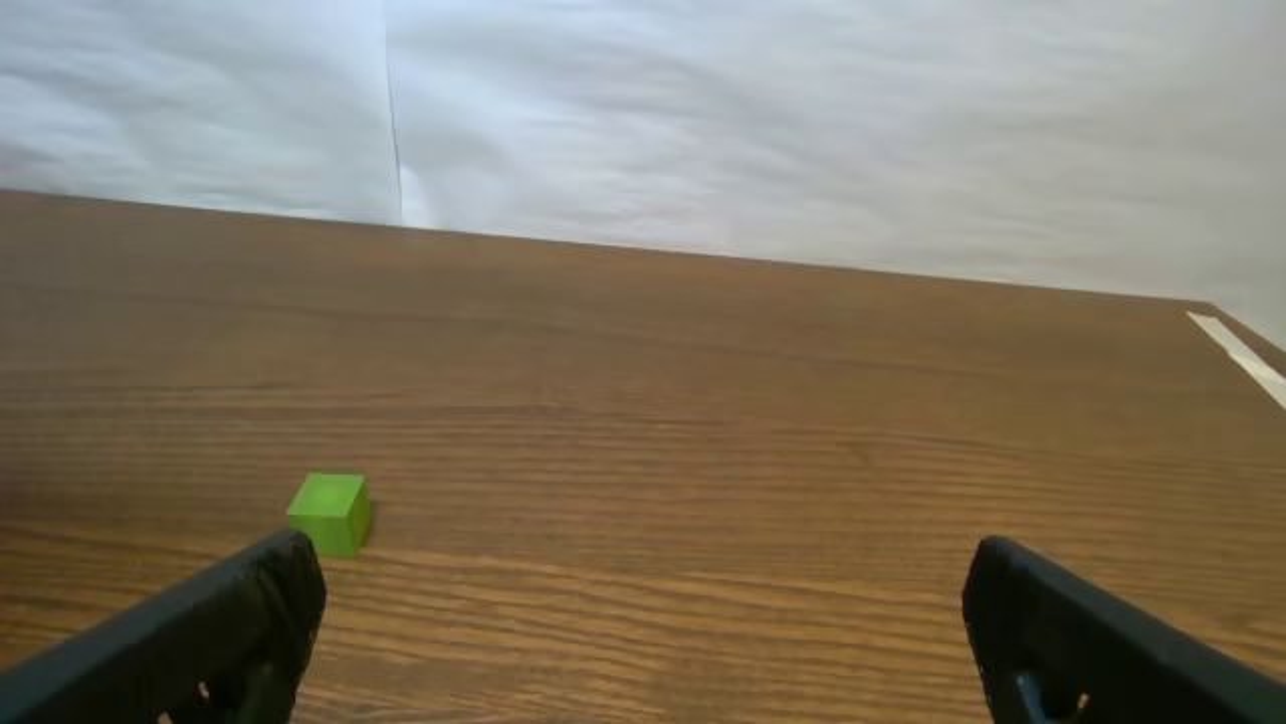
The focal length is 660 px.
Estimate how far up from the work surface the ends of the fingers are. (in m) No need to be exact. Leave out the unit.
0.17
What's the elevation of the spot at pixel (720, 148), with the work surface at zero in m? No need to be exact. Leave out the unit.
0.10
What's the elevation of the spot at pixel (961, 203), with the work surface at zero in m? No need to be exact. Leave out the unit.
0.08
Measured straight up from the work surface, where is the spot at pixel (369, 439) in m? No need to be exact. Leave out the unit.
0.00
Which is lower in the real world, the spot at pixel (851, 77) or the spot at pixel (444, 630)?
spot at pixel (444, 630)
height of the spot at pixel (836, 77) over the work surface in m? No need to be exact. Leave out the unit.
0.17
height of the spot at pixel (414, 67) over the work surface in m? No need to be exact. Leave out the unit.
0.15
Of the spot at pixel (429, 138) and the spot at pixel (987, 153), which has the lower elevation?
spot at pixel (429, 138)
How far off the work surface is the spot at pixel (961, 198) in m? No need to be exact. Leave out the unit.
0.08
